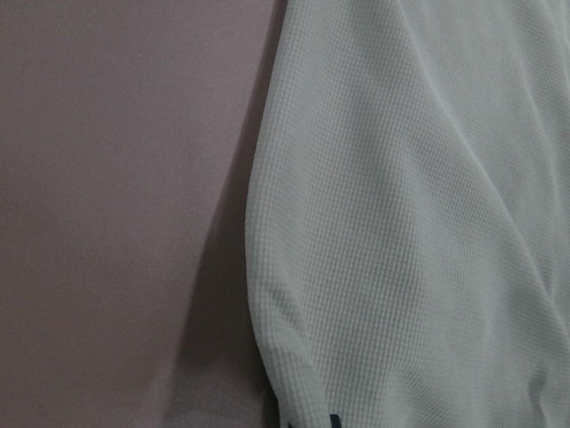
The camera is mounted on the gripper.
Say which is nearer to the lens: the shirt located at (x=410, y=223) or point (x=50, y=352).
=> point (x=50, y=352)
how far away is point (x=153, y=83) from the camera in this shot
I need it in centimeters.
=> approximately 15.6cm
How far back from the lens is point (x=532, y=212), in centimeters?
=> approximately 26.4cm
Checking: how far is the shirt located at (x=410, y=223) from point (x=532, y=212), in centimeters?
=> approximately 10.6cm
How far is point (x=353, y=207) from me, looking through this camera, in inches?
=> approximately 7.8in
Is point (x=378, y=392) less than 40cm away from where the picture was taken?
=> yes
